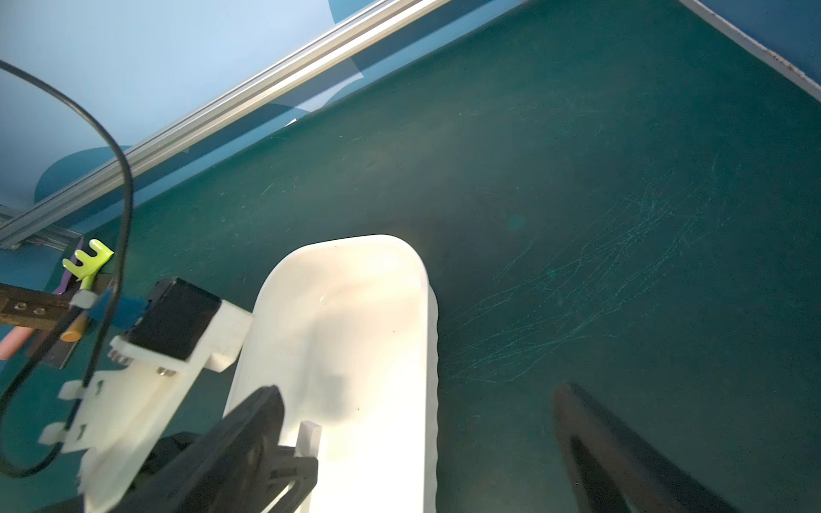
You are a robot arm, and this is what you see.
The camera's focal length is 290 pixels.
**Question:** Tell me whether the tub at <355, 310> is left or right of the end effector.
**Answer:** Horizontally, the tub at <355, 310> is offset from the gripper to the left.

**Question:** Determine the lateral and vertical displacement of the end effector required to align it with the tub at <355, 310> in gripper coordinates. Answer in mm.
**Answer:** To center the tub at <355, 310> on the tool axis, the gripper moves 58 mm to the left and 101 mm down.

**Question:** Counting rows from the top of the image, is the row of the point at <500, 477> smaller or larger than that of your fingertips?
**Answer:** The row number is larger for the point at <500, 477>.

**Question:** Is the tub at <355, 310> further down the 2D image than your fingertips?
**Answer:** No.

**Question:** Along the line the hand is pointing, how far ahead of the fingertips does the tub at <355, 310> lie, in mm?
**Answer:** Ignoring sideways offset, the tub at <355, 310> is ahead of the fingertips along the gripper's axis by 176 mm.

